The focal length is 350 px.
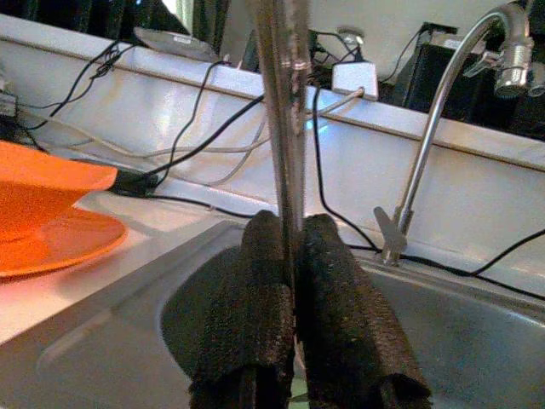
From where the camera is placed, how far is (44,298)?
198mm

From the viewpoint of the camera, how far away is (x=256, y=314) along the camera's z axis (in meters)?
0.06

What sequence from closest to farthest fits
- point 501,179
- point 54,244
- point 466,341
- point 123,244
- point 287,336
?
point 287,336 < point 54,244 < point 123,244 < point 466,341 < point 501,179

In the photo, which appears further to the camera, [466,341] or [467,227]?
[467,227]

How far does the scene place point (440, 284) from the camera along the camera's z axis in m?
0.48

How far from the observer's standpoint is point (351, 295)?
0.07m

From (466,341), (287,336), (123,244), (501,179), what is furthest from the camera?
(501,179)

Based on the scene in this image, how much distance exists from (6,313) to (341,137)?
0.48 meters

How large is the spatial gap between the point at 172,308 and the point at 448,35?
62.0 cm

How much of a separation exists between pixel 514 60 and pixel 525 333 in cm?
33.9

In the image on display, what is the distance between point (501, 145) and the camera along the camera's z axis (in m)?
0.50

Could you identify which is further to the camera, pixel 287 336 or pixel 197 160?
pixel 197 160

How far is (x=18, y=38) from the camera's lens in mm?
590

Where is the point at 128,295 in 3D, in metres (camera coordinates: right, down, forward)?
(-0.096, 0.063, 0.226)

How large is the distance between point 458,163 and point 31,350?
570 millimetres

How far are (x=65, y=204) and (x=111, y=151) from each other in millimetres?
373

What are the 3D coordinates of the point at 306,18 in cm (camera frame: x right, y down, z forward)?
(0.7, -3.5, 6.5)

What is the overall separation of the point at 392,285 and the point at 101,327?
39.1cm

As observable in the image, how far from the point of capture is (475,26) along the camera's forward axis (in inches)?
15.80

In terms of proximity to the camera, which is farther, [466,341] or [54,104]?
[54,104]

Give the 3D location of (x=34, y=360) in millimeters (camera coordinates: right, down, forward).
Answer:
(-103, 69, 147)

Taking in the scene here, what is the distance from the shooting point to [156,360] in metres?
0.17

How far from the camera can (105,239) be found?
281 mm
